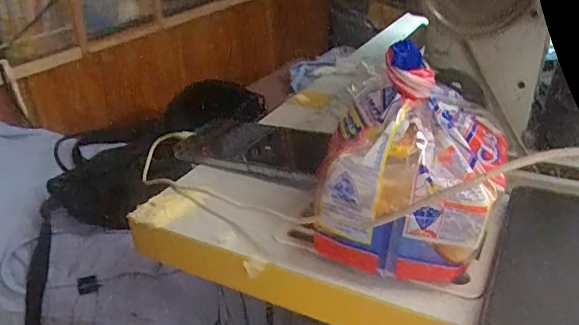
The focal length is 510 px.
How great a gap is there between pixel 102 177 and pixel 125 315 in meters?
0.185

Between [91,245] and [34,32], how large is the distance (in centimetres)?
38.0

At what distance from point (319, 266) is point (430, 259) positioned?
75 millimetres

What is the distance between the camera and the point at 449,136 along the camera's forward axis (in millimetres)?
310

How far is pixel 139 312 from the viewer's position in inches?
25.24

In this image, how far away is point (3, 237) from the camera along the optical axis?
2.253 feet

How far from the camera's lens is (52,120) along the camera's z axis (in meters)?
0.958

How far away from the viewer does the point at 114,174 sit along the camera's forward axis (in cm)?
68.4

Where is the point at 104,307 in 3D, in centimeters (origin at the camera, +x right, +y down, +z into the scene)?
(-23.8, 18.6, 65.0)

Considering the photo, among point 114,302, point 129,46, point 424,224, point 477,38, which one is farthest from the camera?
point 129,46

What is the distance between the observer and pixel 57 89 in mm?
908

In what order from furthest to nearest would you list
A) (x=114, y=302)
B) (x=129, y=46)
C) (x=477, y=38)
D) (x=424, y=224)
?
(x=129, y=46) → (x=114, y=302) → (x=477, y=38) → (x=424, y=224)

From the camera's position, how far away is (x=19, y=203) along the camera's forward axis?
0.711m

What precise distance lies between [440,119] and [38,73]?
2.448 ft

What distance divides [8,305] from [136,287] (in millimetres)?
185

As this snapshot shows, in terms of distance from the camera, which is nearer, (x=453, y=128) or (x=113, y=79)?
(x=453, y=128)

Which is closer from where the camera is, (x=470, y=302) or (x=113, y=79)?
(x=470, y=302)

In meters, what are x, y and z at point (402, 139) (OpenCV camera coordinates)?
(0.071, -0.014, 0.316)

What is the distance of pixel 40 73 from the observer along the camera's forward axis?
84.9cm

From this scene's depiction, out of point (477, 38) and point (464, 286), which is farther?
point (477, 38)

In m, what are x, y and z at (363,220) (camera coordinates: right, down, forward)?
(0.046, 0.036, 0.315)

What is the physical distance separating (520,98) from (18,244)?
0.646 metres

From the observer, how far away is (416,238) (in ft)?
1.010
